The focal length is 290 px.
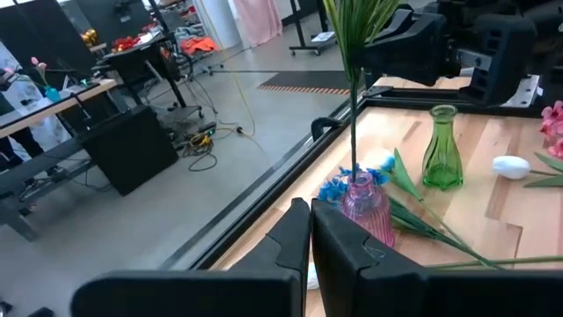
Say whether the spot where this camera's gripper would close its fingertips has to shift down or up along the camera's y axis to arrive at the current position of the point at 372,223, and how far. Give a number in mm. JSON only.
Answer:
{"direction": "down", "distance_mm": 56}

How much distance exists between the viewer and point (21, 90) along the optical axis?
2.520m

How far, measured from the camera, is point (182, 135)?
10.436ft

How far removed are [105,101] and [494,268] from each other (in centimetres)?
300.9

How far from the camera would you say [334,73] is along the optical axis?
3.462 m

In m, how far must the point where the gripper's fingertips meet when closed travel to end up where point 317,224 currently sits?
0.022

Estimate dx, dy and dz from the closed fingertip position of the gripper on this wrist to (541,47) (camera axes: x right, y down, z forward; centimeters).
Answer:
(23.8, -12.8, 16.2)

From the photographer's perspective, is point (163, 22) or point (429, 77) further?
point (163, 22)

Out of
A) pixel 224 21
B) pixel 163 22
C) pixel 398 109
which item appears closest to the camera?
pixel 398 109

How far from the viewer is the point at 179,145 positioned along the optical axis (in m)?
2.973

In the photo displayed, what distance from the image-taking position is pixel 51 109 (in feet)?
7.125

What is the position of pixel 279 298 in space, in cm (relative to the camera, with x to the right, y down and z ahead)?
(-0.1, 1.7, 3.5)

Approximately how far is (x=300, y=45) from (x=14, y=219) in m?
4.019

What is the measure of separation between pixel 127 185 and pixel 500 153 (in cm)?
270.6

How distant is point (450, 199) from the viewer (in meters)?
0.432

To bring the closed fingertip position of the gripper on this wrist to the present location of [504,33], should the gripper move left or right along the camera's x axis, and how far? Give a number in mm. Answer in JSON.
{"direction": "right", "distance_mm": 138}

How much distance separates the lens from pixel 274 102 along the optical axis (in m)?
3.268

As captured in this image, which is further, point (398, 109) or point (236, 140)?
point (236, 140)

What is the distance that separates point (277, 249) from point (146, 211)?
243.5cm

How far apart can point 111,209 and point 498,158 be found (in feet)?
8.845

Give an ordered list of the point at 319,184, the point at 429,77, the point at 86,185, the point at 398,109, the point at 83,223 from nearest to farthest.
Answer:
the point at 429,77, the point at 319,184, the point at 398,109, the point at 83,223, the point at 86,185

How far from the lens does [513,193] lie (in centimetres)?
40.9

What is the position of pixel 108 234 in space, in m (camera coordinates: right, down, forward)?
(-1.314, 0.550, 2.114)

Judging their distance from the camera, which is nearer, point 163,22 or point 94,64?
point 94,64

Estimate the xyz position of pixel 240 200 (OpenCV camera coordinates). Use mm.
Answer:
(-303, 273, 1988)

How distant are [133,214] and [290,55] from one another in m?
3.447

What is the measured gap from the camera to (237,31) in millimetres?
5464
